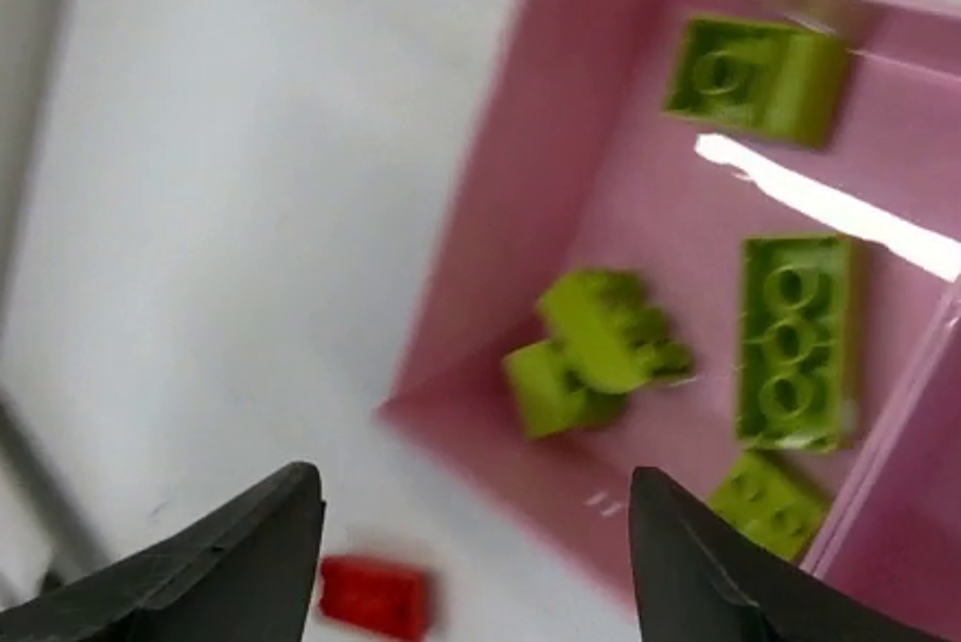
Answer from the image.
**If we drive the gripper forward 24cm, do the fingertips stop short of the point where they'd be even with the wide pink bin at (955, 128)?**
No.

**To reach the red lego at (381, 597) in this image, which way should the wide pink bin at (955, 128) go vertically?**
Down.

**What depth direction, closer to the camera or farther from it, takes the wide pink bin at (955, 128) to the red lego at (381, 597)?**
Farther.

**To place the wide pink bin at (955, 128) at the red lego at (381, 597), which direction across the image would it travel, left or right?**
Left.

